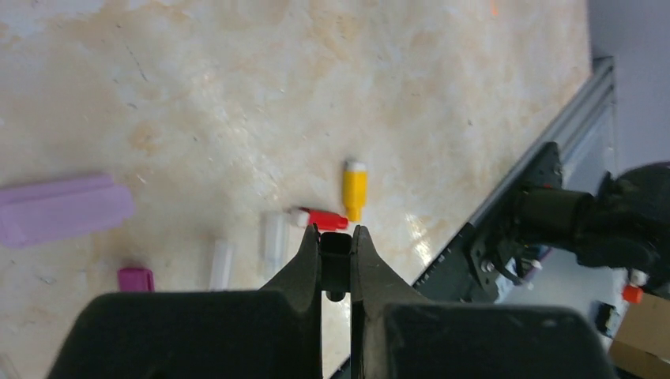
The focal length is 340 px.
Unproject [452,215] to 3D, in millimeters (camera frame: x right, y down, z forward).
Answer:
(104, 25, 319)

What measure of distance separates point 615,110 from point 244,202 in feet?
2.02

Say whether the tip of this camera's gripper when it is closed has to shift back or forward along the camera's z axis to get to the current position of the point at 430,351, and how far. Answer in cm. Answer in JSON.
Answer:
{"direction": "back", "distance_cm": 10.9}

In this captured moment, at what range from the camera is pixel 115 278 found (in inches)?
6.32

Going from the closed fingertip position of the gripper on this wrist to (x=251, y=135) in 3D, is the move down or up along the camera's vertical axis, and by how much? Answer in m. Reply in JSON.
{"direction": "up", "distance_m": 0.050}

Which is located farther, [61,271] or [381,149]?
[381,149]

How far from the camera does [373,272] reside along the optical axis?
94mm

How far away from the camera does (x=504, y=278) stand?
38.1cm

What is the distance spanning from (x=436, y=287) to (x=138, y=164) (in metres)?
0.26

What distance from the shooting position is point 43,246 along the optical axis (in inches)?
5.62

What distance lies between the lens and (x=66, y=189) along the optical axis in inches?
5.33

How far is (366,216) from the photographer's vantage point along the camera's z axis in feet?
0.83

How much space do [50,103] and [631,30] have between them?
645mm

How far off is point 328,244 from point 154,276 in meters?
0.10

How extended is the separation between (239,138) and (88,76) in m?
0.07

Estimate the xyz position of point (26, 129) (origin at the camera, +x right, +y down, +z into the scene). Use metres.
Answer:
(-0.125, -0.024, 0.134)

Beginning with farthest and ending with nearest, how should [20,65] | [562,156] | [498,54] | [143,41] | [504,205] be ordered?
[562,156] → [504,205] → [498,54] → [143,41] → [20,65]

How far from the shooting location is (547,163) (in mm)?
403

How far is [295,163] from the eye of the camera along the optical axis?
0.21m

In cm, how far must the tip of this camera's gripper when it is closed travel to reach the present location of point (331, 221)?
6.9

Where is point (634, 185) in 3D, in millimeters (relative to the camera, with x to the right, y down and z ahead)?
(251, -4, 288)

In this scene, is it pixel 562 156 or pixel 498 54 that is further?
pixel 562 156

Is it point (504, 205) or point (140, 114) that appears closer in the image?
point (140, 114)

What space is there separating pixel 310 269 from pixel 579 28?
1.661 feet

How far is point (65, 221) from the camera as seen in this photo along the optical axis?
0.435 ft

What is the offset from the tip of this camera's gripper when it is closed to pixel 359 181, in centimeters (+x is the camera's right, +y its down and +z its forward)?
(1.2, -2.4, 7.9)

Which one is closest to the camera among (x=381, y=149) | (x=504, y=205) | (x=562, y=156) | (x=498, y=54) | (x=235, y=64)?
(x=235, y=64)
